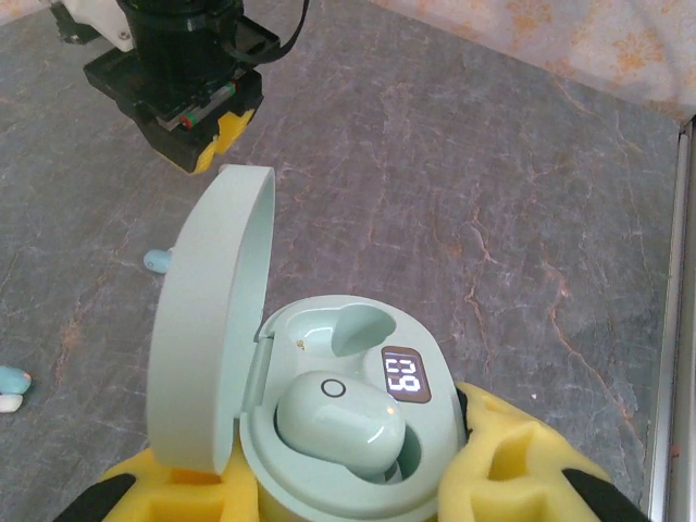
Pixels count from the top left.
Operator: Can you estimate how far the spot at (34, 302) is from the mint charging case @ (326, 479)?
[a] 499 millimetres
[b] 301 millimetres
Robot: b
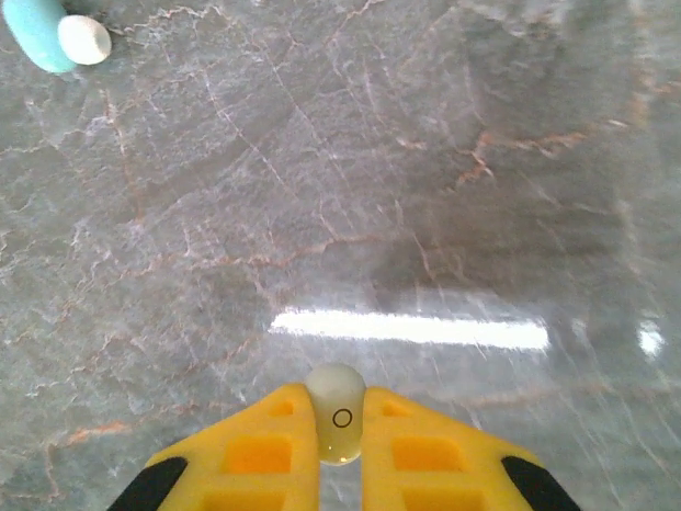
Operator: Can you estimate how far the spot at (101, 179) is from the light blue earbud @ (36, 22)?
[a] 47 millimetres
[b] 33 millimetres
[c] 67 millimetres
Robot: a
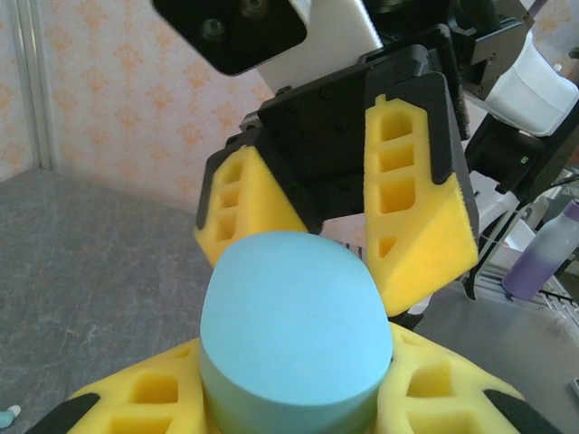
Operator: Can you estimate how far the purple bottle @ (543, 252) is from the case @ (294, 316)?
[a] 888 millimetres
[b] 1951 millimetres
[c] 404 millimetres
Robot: a
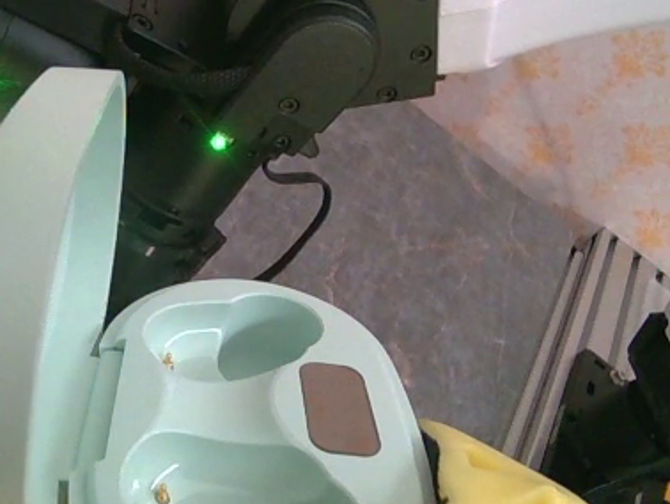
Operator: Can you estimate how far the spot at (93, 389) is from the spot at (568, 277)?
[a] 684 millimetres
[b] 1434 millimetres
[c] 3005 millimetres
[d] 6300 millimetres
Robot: a
